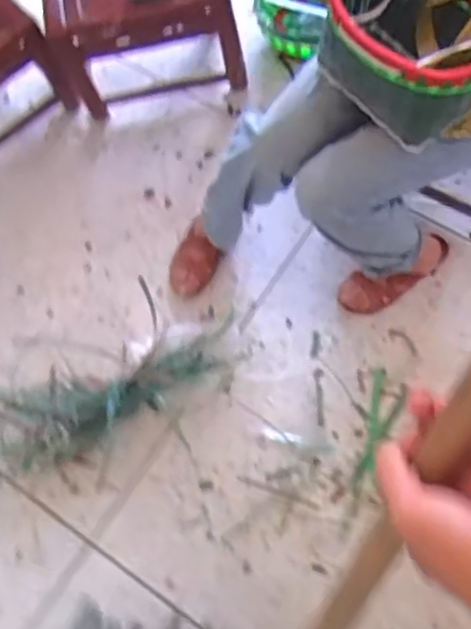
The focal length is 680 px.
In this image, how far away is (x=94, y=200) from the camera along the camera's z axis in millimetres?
1490

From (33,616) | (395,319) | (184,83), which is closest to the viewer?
(33,616)

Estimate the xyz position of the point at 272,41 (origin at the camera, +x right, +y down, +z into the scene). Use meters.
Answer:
(0.087, -0.643, 1.536)

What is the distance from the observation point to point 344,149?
977mm

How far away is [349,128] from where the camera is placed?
1008mm

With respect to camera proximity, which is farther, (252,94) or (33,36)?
(252,94)

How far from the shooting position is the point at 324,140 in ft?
3.213

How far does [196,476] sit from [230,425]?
0.109 meters

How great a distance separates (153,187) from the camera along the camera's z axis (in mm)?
1509

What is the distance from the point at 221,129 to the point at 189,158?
0.145 meters

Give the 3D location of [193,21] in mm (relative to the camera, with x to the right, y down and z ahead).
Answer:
(-94, -641, 1431)

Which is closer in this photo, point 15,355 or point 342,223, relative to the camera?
point 342,223

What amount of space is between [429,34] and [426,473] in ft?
2.748

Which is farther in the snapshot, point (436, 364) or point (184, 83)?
point (184, 83)

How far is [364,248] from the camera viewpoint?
111.0cm

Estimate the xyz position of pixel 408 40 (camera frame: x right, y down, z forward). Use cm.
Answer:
(27.8, -44.2, 103.6)

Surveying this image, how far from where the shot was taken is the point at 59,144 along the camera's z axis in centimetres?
162.5

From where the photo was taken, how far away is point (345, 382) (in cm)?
131.4

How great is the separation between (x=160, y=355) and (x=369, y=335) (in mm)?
405

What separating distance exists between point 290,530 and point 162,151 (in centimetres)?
85.0

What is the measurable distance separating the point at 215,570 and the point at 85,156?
3.169ft

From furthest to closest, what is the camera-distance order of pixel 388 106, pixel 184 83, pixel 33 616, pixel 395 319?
pixel 184 83, pixel 395 319, pixel 33 616, pixel 388 106

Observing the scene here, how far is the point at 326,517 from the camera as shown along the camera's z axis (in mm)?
1235
